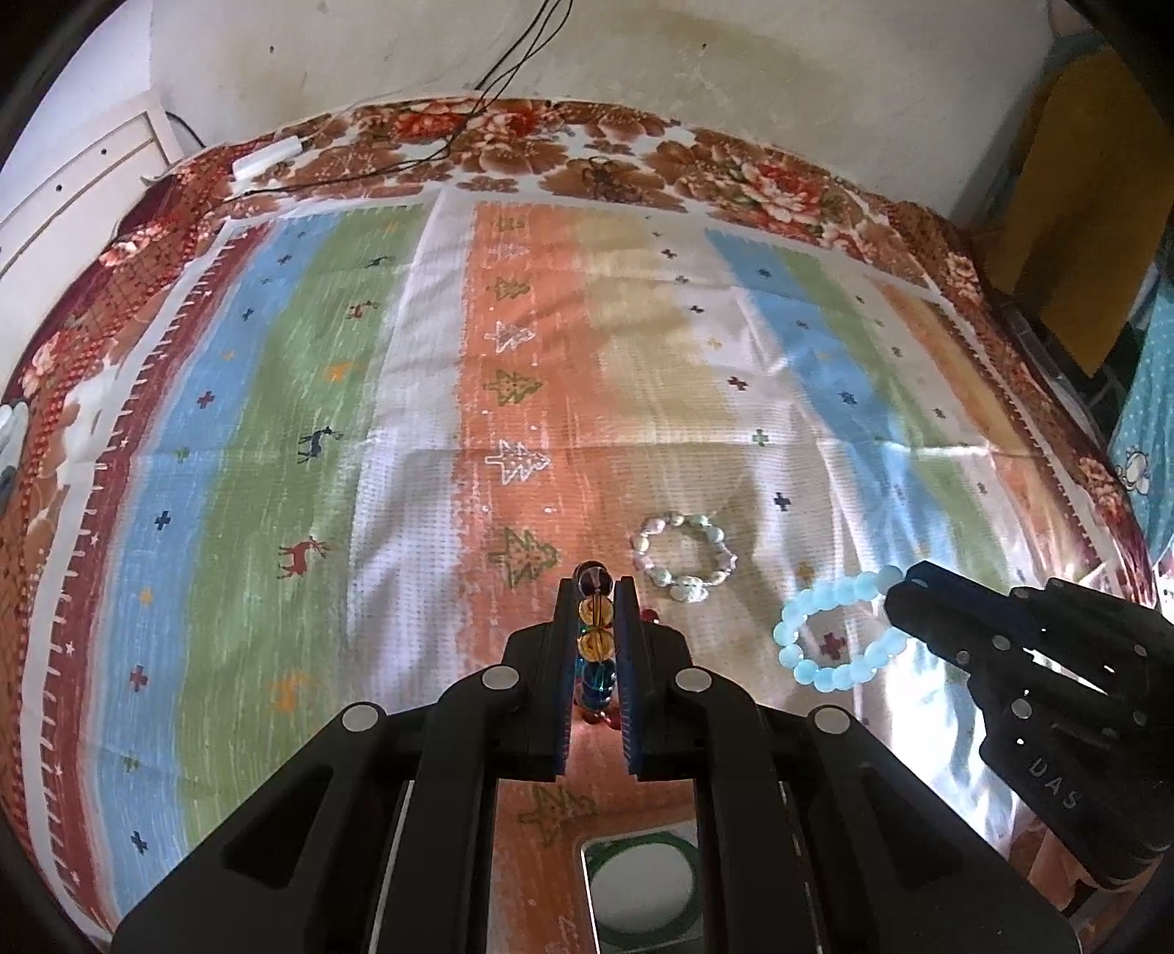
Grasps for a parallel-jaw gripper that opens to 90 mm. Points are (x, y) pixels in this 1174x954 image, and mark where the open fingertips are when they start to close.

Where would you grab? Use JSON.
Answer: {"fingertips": [[684, 503], [685, 542]]}

